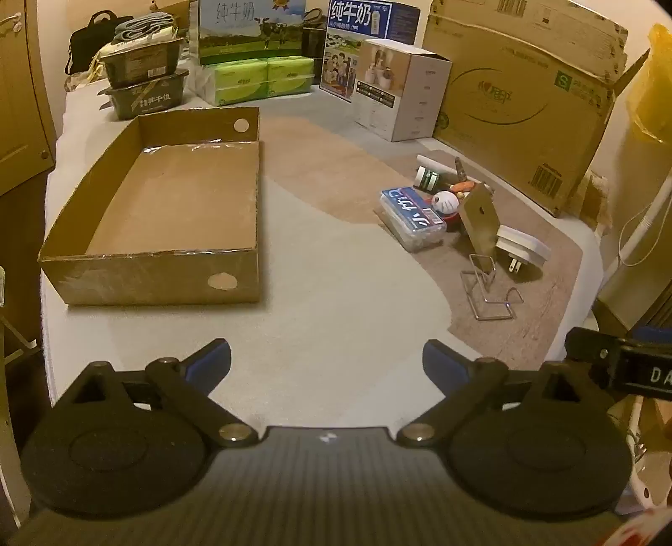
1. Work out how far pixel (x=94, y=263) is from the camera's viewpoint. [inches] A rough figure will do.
8 inches
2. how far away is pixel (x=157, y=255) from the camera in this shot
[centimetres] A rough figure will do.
22 centimetres
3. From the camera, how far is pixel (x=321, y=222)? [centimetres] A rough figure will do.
37 centimetres
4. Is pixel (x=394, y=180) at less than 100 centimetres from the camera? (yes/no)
yes
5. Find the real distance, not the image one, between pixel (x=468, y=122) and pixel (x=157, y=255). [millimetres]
592 millimetres
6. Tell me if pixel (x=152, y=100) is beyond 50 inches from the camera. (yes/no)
no
